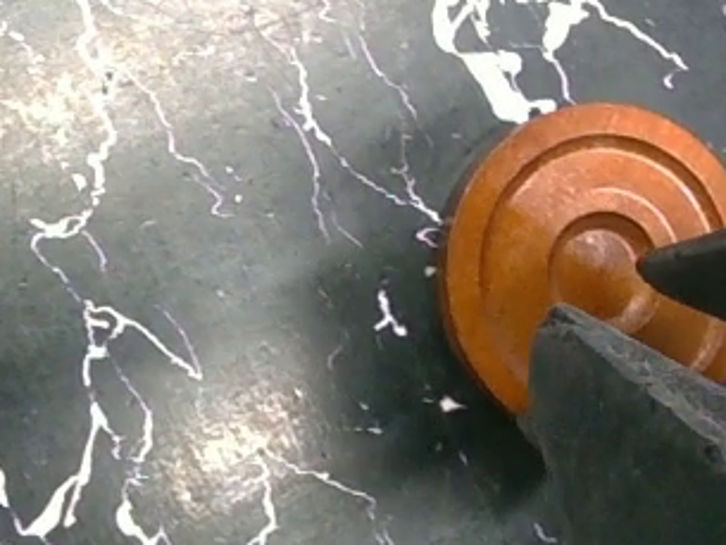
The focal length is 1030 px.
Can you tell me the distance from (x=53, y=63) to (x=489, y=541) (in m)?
0.204

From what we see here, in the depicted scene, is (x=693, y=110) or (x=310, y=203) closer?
(x=310, y=203)

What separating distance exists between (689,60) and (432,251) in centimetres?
11.4

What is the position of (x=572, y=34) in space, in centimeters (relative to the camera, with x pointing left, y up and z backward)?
(-6.9, 8.0, -34.8)

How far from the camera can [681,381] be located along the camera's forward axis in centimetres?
11.7

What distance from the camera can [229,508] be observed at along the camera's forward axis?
0.317m

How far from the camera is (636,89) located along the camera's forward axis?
0.356 m

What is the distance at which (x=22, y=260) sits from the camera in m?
0.297

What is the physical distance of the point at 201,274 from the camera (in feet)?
1.027

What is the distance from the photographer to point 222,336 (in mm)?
316

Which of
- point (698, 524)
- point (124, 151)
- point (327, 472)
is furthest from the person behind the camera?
point (327, 472)

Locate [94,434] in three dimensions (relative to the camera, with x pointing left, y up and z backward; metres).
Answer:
(0.081, -0.048, -0.305)

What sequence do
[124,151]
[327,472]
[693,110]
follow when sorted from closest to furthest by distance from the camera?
[124,151] < [327,472] < [693,110]

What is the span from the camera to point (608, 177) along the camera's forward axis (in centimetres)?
34.2

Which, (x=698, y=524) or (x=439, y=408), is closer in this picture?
(x=698, y=524)

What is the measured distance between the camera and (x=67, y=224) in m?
0.301

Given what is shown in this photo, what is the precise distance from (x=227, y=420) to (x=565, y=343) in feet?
0.632

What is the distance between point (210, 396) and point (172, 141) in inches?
3.10

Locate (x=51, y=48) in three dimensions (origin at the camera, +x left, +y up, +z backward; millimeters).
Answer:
(94, 67, -298)

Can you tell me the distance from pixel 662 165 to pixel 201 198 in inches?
5.95

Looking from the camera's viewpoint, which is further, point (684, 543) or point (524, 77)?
point (524, 77)

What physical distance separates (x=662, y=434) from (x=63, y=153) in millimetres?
231

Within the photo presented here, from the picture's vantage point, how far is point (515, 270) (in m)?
0.334
